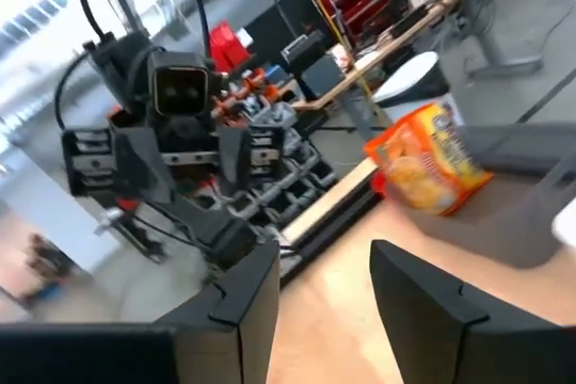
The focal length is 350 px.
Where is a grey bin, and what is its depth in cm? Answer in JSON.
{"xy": [498, 227], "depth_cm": 31.7}
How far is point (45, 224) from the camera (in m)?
4.278
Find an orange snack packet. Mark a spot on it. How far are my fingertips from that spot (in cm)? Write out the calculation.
Where the fingertips would meet: pixel (324, 253), depth ~ 10.9 cm
Orange snack packet: pixel (418, 153), depth ~ 44.1 cm
Ahead = object depth - fingertip depth = 44.1 - 10.9 = 33.2 cm
Right of the fingertips ~ 15.3 cm
Down from the fingertips ~ -7.1 cm
Straight-line distance = sqrt(ahead**2 + right**2 + down**2) = sqrt(33.2**2 + 15.3**2 + (-7.1)**2) = 37.2 cm
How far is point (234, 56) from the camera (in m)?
2.050
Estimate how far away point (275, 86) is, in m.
2.186
